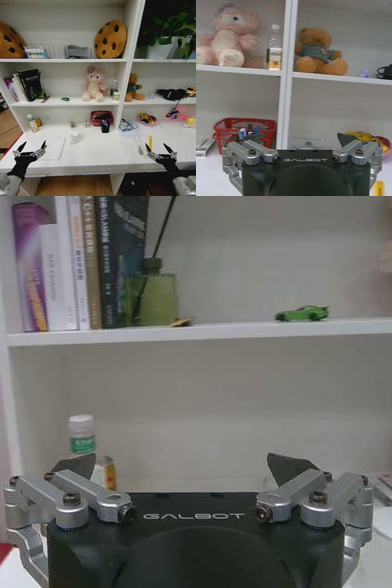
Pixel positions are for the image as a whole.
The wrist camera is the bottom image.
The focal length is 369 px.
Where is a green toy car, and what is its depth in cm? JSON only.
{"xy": [301, 313], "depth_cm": 58.0}
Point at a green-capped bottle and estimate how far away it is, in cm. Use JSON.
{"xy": [81, 435], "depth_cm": 59.8}
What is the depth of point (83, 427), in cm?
59.7
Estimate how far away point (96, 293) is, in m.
0.589
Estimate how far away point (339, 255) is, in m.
0.725
